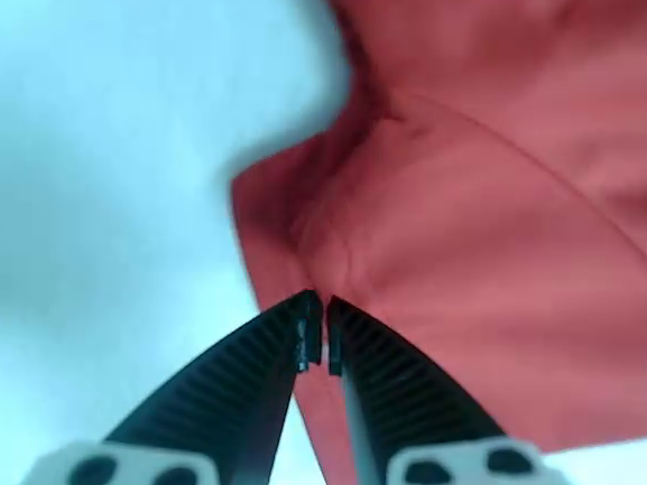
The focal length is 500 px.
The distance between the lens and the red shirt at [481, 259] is 14.5 centimetres.
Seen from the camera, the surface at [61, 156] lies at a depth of 14.0 centimetres.
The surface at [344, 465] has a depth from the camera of 16.3 centimetres.
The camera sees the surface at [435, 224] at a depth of 14.2 centimetres.
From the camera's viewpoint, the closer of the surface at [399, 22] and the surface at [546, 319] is the surface at [399, 22].
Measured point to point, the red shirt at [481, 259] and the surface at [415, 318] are 2.6 centimetres apart.
